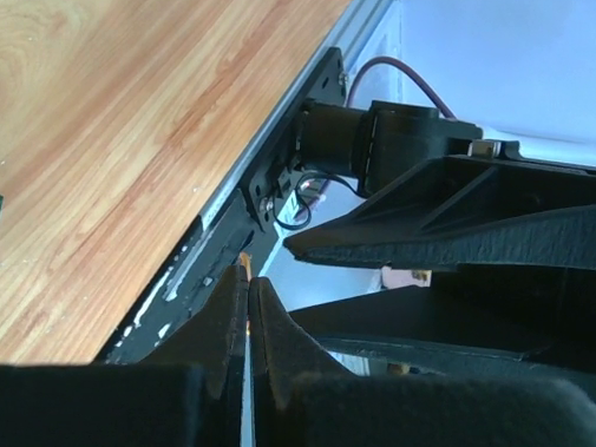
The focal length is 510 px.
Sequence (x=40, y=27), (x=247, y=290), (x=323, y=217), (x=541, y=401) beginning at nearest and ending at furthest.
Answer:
(x=541, y=401)
(x=247, y=290)
(x=40, y=27)
(x=323, y=217)

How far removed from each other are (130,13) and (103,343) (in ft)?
0.645

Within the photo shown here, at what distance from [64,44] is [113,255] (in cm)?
12.4

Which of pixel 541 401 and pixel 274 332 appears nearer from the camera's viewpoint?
pixel 541 401

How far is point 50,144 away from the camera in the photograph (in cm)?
23.7

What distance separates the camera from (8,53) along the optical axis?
0.206 meters

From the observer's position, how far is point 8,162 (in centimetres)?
21.9

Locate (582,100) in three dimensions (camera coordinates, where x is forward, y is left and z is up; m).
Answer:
(0.701, -0.372, 0.162)

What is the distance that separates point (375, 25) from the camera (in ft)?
2.034

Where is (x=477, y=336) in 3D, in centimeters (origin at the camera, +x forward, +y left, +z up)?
(16.3, -5.5, -3.5)

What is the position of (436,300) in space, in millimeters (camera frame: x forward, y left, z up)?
(188, -49, -27)

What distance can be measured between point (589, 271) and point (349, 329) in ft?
0.251

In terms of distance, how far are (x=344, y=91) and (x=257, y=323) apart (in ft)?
1.595

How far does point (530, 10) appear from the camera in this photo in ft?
2.083

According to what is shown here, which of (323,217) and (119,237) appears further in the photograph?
(323,217)

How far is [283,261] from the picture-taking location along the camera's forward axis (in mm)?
537

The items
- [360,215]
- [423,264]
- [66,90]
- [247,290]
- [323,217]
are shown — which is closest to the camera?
[247,290]

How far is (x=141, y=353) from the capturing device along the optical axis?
34.8 cm

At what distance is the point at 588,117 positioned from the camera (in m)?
0.716

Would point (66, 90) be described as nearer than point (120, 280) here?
Yes

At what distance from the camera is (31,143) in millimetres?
228

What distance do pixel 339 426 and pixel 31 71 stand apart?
23.8 cm

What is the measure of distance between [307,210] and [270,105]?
14.3 cm
